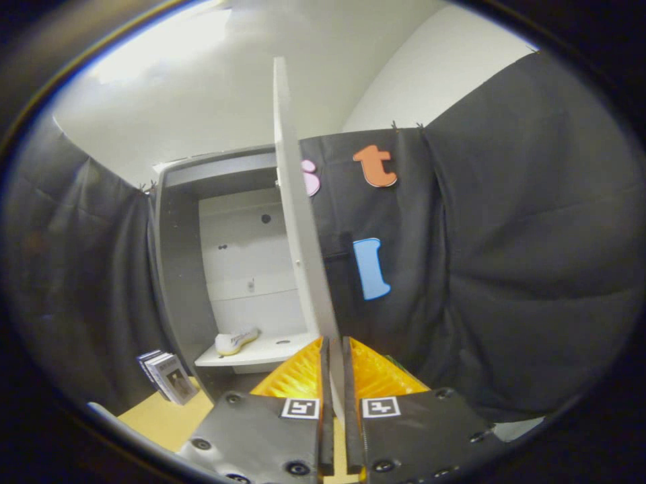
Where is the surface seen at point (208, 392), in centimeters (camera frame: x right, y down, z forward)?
(-33.2, 46.9, 40.6)

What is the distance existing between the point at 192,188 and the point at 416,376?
153.0 cm

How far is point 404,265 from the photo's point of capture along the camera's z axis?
1.023m

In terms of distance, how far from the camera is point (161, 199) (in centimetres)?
45.4

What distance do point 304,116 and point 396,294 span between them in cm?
256.0

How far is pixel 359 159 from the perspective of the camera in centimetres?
108.3

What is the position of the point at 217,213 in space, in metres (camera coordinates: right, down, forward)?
(-0.409, -0.129, 0.777)

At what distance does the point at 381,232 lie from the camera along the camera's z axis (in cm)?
105.8

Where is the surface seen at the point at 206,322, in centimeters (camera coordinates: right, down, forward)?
(-39.1, 29.7, 61.0)

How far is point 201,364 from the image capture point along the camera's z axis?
426mm

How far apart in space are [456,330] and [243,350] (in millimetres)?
1019

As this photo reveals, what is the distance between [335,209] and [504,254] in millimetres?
821

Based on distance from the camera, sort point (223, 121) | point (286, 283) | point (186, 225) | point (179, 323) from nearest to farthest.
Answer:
1. point (179, 323)
2. point (186, 225)
3. point (286, 283)
4. point (223, 121)

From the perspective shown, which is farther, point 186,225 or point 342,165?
point 342,165

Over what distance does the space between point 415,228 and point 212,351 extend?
1.020 m

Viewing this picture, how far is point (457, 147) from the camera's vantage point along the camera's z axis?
84.6cm

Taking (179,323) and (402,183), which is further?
(402,183)

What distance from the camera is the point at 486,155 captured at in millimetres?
687

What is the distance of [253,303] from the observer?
29.02 inches

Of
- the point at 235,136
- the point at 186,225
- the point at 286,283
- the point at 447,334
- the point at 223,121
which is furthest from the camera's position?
the point at 235,136

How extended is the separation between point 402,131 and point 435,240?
73.8cm

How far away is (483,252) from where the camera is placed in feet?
2.545

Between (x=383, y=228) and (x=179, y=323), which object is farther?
(x=383, y=228)
